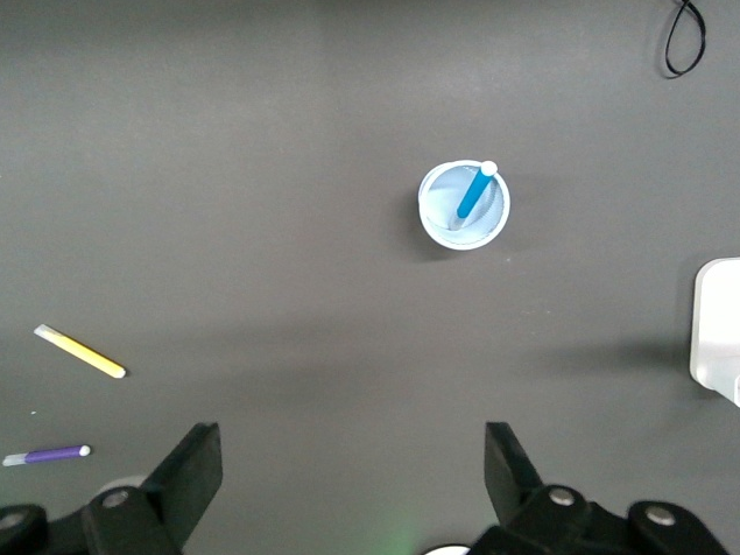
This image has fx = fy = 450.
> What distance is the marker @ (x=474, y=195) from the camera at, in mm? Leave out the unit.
462
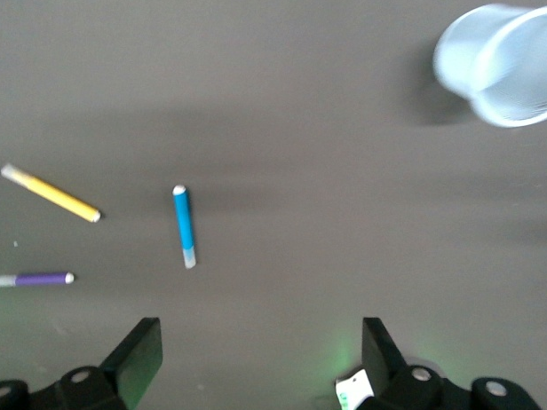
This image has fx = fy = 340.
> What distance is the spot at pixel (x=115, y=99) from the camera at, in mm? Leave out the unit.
402
